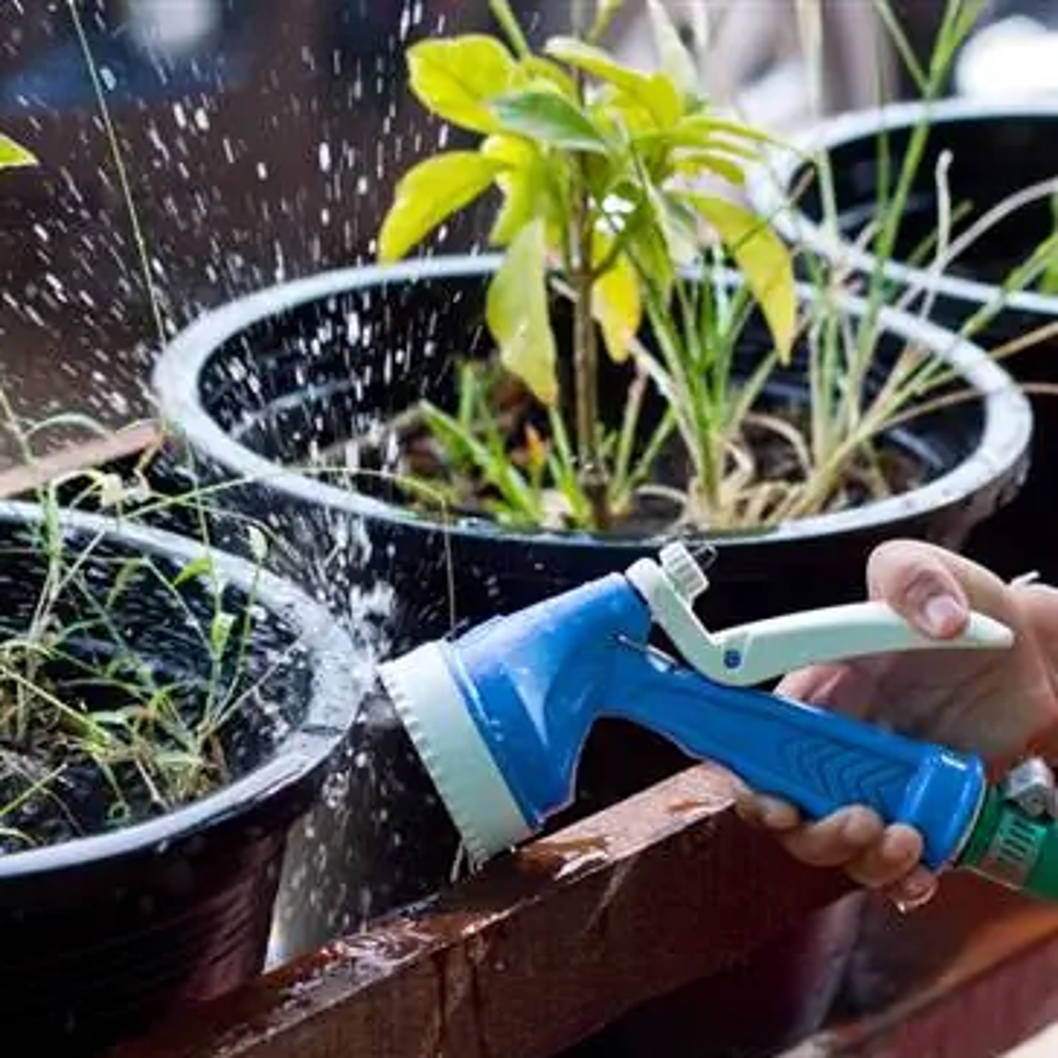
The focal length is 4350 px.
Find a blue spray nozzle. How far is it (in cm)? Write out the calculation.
Location: (707, 710)
Endpoints: (388, 693), (980, 762)
Span in the image = √((980 - 388)² + (762 - 693)²) = 596 px
Real span ≈ 18.4 cm
Depth = focal length × real span / span in the image = 4350 × 18.4 / 596 = 134.3 cm
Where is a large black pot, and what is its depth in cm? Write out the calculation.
Location: (486, 571)
Endpoints: (190, 326), (853, 902)
Span in the image = √((853 - 190)² + (902 - 326)²) = 878 px
Real span ≈ 31.8 cm
Depth = focal length × real span / span in the image = 4350 × 31.8 / 878 = 157.6 cm
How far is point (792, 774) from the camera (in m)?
1.356
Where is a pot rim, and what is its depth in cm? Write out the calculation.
Location: (353, 280)
Endpoints: (152, 385), (1024, 446)
Span in the image = √((1024 - 152)² + (446 - 385)²) = 874 px
Real span ≈ 33.6 cm
Depth = focal length × real span / span in the image = 4350 × 33.6 / 874 = 167.2 cm
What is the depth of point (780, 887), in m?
1.432
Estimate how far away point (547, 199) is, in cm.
165.8
